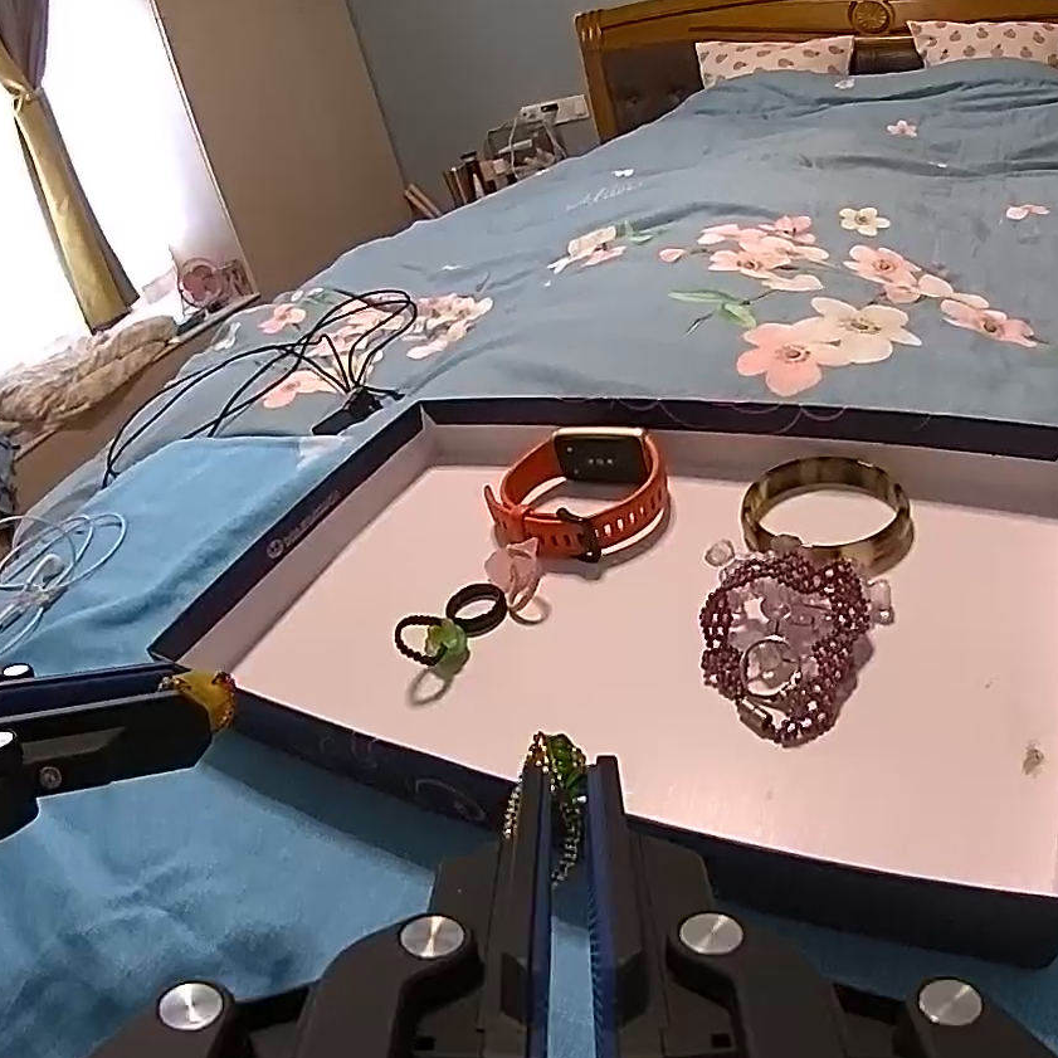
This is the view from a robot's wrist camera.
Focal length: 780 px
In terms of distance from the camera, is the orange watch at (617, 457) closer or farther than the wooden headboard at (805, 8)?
Closer.
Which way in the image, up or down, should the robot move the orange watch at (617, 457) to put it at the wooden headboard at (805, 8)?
Up.
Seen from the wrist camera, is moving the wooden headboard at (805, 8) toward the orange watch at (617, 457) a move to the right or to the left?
Left.
